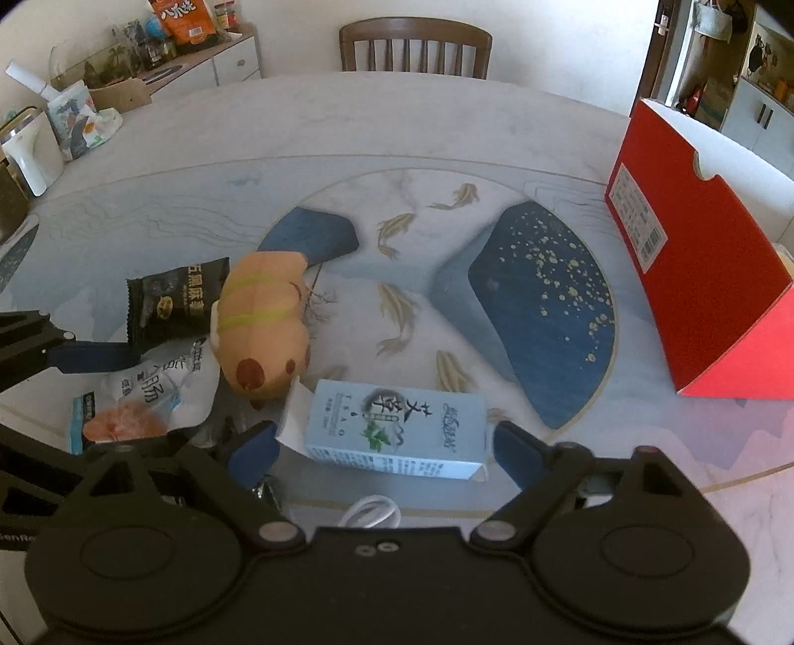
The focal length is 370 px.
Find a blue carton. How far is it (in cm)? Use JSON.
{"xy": [403, 430], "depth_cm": 13.7}
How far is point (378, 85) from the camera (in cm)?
43.5
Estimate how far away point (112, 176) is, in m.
0.341
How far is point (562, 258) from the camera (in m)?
0.239
